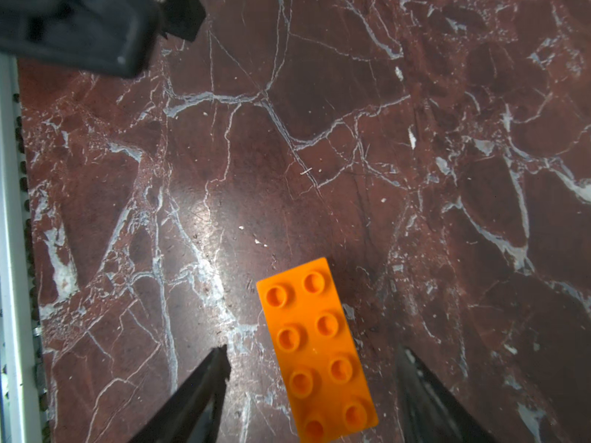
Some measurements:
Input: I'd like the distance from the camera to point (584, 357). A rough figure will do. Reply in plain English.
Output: The camera is separated from point (584, 357) by 14cm.
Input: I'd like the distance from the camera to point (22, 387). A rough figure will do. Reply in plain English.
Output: The camera is separated from point (22, 387) by 19cm.
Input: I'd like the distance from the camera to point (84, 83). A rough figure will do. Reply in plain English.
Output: The camera is separated from point (84, 83) by 22cm.
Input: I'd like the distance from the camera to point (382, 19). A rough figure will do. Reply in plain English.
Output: The camera is separated from point (382, 19) by 19cm.
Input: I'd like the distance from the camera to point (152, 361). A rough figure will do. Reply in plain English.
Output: The camera is separated from point (152, 361) by 18cm.
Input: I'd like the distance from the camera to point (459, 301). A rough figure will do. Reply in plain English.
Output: The camera is separated from point (459, 301) by 16cm.
